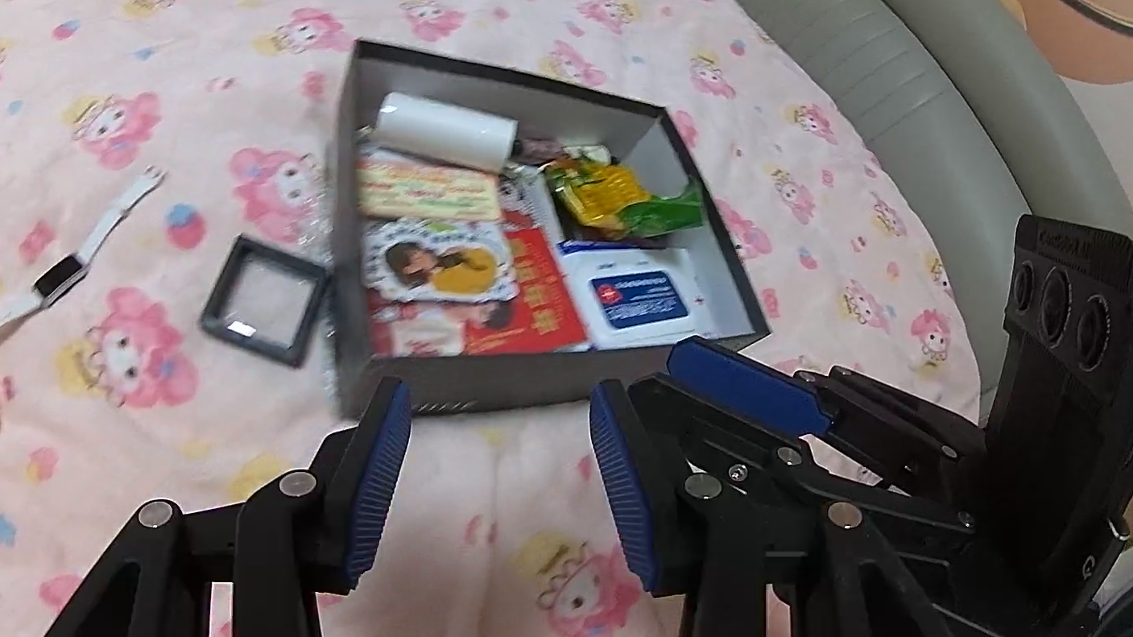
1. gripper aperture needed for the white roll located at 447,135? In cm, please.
4.4
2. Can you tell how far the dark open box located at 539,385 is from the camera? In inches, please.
11.7
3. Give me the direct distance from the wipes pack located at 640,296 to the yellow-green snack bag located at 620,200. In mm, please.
77
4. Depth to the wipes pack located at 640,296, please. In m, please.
0.349
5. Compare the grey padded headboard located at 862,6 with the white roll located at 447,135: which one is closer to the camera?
white roll
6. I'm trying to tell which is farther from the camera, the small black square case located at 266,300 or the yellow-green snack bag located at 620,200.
yellow-green snack bag
